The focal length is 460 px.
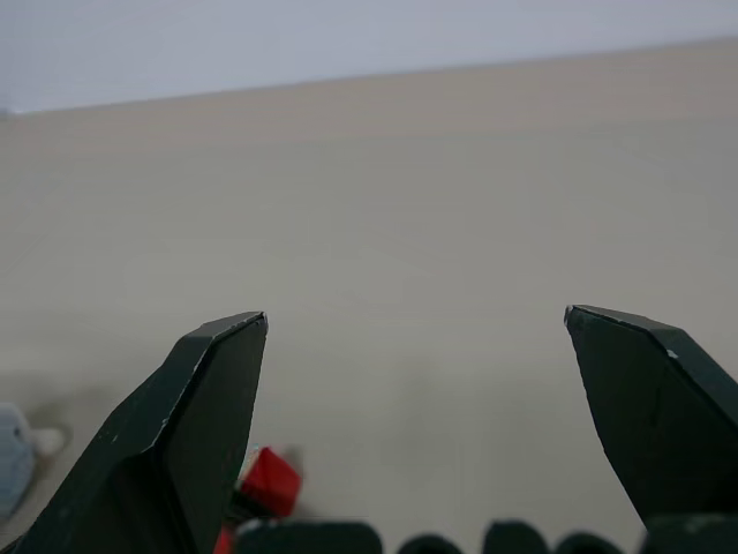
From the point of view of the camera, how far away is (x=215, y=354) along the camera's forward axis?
73 millimetres

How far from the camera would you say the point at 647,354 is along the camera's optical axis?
0.074 meters

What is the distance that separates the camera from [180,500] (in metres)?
0.061

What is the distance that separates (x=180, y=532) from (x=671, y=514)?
0.073 metres

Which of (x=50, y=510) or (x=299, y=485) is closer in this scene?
(x=50, y=510)

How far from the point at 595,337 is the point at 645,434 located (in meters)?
0.021

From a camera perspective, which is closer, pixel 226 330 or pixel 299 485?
pixel 226 330

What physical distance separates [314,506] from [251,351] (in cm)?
11.0

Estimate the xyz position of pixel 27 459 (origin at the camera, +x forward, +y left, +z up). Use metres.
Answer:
(0.212, 0.158, -0.086)

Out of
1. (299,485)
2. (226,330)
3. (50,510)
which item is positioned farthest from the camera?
(299,485)

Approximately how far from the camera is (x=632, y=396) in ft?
0.257

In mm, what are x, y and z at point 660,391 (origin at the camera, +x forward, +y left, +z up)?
(71, -47, -18)

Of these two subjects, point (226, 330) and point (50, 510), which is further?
point (226, 330)

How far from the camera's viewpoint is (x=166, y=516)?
0.061 meters

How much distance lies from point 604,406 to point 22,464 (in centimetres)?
24.8

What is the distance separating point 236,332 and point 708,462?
0.250 feet

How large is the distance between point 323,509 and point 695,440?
0.471 ft

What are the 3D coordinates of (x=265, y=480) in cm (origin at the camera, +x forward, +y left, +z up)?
(18.1, 3.9, -8.2)

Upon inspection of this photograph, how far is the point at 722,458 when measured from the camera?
6.1 cm

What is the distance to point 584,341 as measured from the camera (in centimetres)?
9.5

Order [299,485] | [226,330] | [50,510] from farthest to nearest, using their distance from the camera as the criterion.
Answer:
[299,485] → [226,330] → [50,510]

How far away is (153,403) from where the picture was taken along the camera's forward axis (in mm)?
63

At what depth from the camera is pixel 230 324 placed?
0.282 feet
